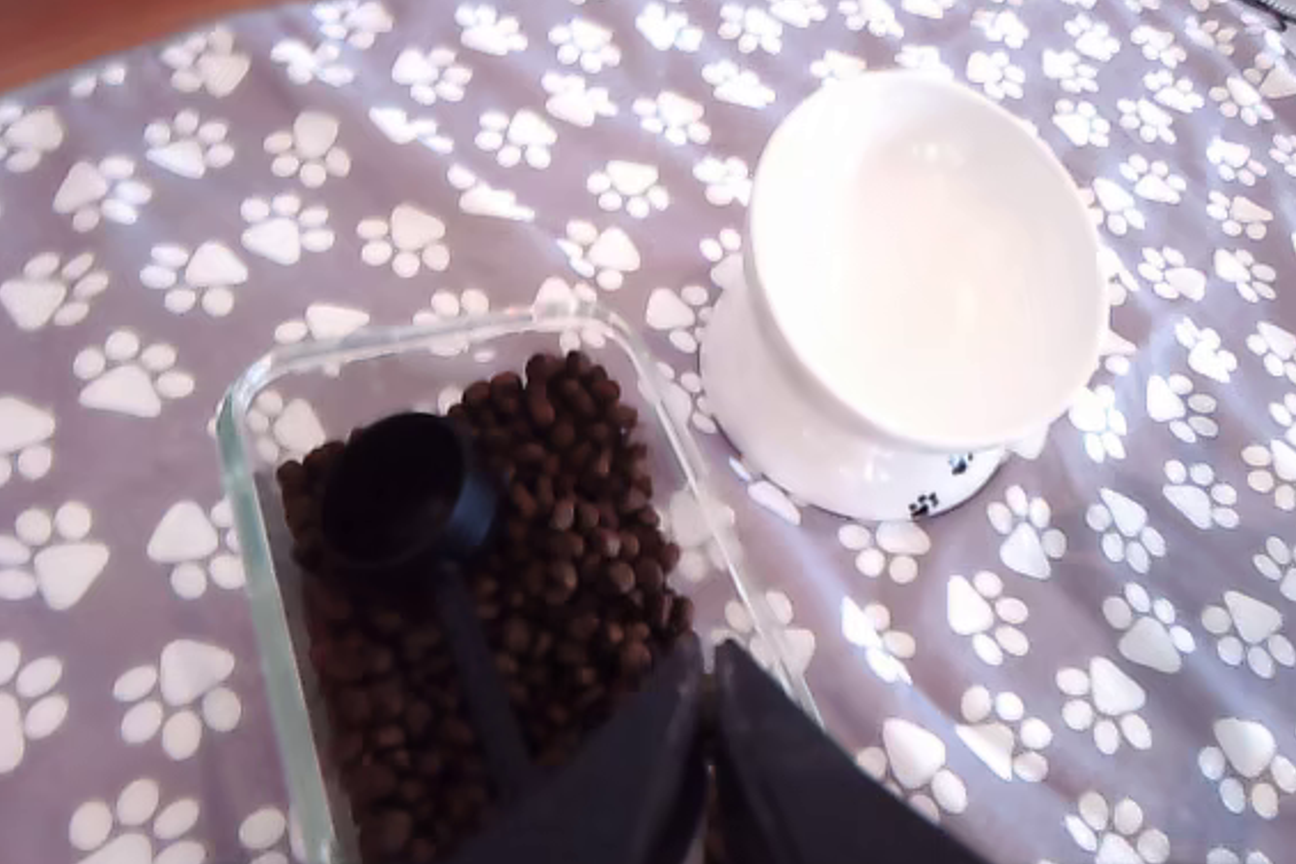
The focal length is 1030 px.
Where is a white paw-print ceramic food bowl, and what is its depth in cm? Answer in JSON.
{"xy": [909, 326], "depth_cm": 35.8}
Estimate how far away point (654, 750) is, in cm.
10.0
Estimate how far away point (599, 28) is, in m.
0.474
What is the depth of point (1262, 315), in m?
0.471
